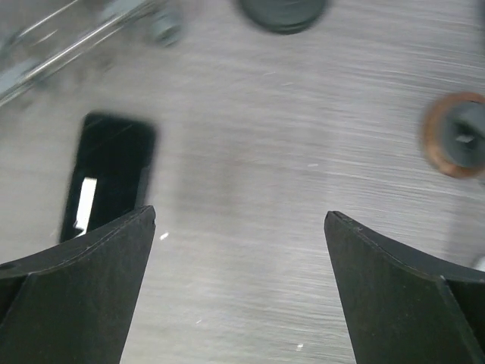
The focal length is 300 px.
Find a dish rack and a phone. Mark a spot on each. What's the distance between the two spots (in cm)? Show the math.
Dish rack: at (19, 49), depth ≈ 27.5 cm
Phone: at (110, 180), depth ≈ 29.5 cm
Gap in the image plane ≈ 14.4 cm
Depth gap = 29.5 - 27.5 = 2.0 cm
Total distance = √(gap in the image plane² + depth gap²) = √(14.4² + 2.0²) = 14.5 cm
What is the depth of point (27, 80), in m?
0.224
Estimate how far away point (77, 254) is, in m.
0.086
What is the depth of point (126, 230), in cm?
11.7
